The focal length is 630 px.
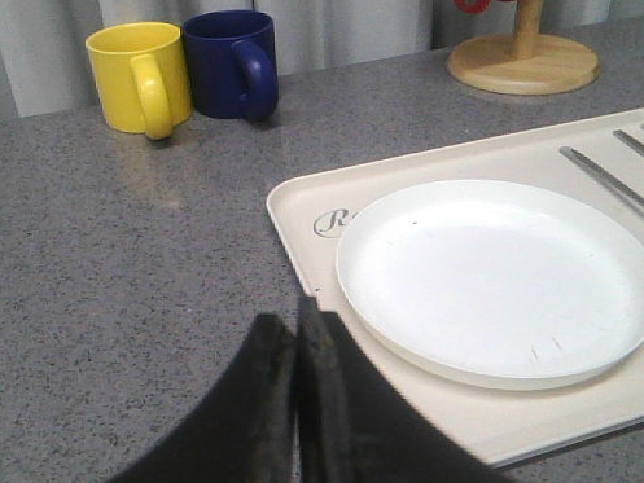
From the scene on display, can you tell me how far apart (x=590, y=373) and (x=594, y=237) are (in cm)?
12.2

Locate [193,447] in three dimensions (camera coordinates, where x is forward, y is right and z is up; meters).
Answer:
(0.074, -0.015, -0.024)

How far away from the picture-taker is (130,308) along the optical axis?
0.40 m

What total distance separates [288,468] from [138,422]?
10.22 inches

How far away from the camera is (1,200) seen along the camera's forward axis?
1.666 ft

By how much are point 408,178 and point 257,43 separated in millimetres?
191

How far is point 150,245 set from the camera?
17.71 inches

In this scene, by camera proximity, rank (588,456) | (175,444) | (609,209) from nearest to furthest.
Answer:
(175,444) < (588,456) < (609,209)

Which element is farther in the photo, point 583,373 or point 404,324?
point 404,324

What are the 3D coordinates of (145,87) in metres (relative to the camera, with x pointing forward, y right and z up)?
(0.534, -0.151, 0.132)

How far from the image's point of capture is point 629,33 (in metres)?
0.74

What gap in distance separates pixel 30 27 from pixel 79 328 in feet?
1.18

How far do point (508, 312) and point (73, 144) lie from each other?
41.8 centimetres

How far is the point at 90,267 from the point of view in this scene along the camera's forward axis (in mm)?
432

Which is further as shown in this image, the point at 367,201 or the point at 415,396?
the point at 367,201

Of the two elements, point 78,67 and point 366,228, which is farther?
point 78,67

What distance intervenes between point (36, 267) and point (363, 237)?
0.742ft

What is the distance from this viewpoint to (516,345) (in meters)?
0.36

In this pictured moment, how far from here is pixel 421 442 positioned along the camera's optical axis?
77mm

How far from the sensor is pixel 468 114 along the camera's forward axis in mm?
594

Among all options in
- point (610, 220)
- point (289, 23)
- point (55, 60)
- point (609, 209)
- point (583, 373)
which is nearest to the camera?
point (583, 373)

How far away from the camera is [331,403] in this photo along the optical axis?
8.8 centimetres

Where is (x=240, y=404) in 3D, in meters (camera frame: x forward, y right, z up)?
(0.087, -0.011, -0.022)
